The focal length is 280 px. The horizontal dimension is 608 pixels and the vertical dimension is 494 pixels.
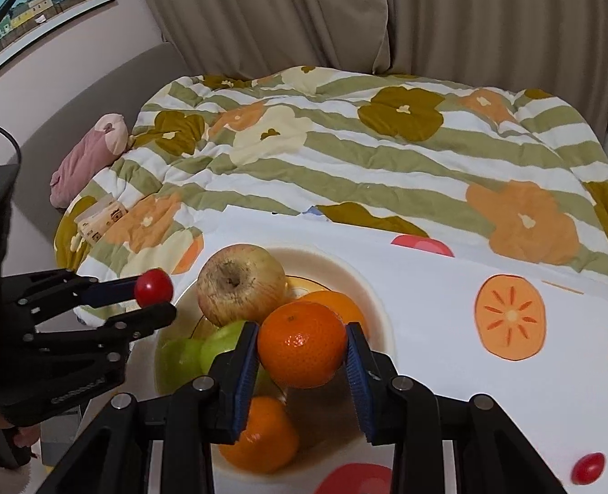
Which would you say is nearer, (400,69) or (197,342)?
(197,342)

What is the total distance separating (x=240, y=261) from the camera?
206 mm

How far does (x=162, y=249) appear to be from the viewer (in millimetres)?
614

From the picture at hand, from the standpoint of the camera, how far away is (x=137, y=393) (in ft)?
0.69

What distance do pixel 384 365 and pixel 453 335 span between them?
15.4cm

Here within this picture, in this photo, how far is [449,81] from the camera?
0.86 m

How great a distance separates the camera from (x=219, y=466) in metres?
0.14

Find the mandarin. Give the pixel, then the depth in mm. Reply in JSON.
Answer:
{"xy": [302, 344], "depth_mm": 95}

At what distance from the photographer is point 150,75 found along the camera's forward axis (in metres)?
0.99

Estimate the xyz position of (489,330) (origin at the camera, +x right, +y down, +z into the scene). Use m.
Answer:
(0.160, 0.069, 0.193)

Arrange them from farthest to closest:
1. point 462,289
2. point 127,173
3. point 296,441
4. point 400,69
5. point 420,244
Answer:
point 400,69 > point 127,173 > point 420,244 > point 462,289 > point 296,441

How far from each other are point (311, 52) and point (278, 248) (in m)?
1.11

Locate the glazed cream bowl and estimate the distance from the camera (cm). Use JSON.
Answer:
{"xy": [372, 303], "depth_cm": 20.0}

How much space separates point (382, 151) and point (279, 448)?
65.4cm

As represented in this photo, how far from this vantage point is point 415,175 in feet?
1.87

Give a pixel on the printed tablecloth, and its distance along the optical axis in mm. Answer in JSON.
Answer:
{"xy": [458, 285], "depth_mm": 226}

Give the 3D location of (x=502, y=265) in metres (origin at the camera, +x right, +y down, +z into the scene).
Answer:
(0.200, 0.016, 0.229)

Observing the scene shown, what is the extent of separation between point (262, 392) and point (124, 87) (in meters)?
1.34

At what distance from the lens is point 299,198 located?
0.62 meters

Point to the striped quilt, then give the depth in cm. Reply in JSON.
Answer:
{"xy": [344, 158], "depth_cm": 65.7}

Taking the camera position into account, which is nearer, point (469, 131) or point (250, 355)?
point (250, 355)
